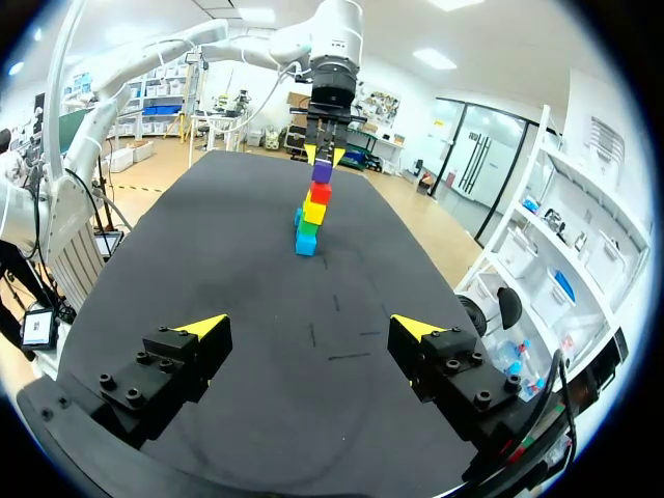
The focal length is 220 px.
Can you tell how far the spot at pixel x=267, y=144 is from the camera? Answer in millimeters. 3831 mm.
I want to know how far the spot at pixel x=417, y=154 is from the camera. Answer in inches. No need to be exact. 176 in.
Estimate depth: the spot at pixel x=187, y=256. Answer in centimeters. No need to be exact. 31 cm.
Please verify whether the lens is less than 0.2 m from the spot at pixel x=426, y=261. No.
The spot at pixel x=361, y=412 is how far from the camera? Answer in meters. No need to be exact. 0.19 m.
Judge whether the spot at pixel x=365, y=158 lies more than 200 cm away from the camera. Yes.
